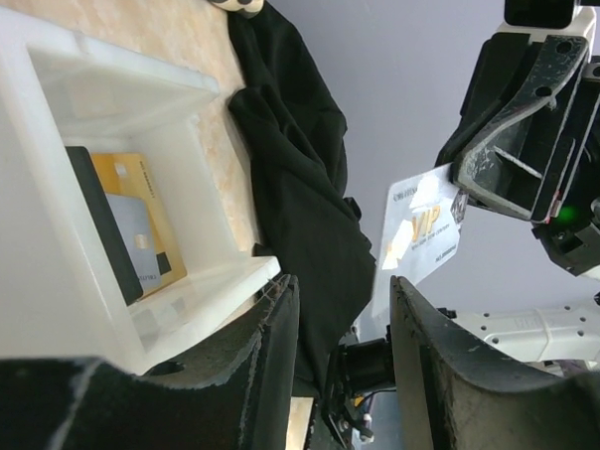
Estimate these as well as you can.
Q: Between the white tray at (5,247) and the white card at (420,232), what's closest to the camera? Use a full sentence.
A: In the depth comparison of the white tray at (5,247) and the white card at (420,232), the closer one is the white tray.
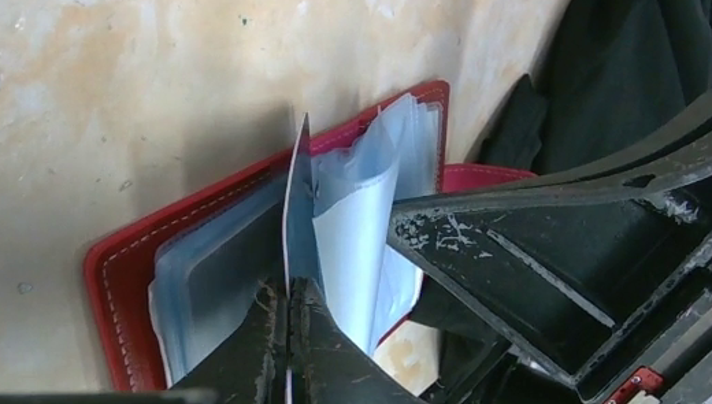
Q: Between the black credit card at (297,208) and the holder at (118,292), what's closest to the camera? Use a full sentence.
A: In the depth comparison of the black credit card at (297,208) and the holder at (118,292), the closer one is the holder.
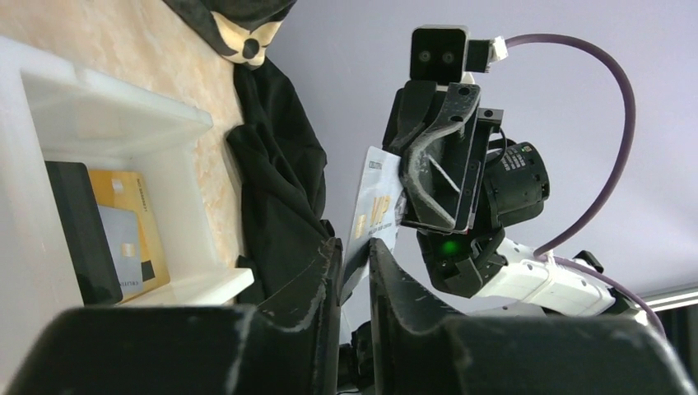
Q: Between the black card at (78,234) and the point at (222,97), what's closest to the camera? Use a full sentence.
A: In the depth comparison of the black card at (78,234) and the point at (222,97), the closer one is the black card at (78,234).
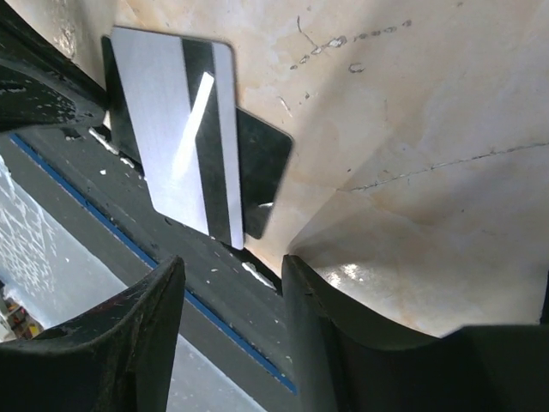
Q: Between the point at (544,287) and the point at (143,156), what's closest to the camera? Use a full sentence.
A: In the depth comparison of the point at (544,287) and the point at (143,156), the closer one is the point at (544,287).
